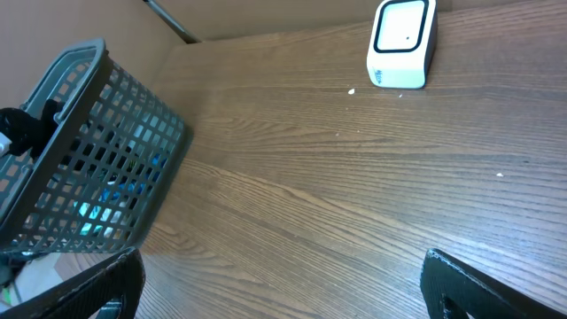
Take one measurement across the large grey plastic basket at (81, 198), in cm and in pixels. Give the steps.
Real size ≈ 36.3 cm
Opposite edges: (45, 252), (129, 75)
Size in the image = sqrt((129 - 45)^2 + (252 - 75)^2) = 196 px
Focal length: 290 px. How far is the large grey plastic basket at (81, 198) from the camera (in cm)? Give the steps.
Distance from the camera = focal length * real size / size in the image = 290 * 36.3 / 196 = 53.7 cm
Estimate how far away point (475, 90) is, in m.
0.419
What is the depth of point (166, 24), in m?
1.044
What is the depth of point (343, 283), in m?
0.407
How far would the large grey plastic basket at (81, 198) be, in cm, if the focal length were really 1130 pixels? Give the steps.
Distance from the camera = focal length * real size / size in the image = 1130 * 36.3 / 196 = 209.3 cm
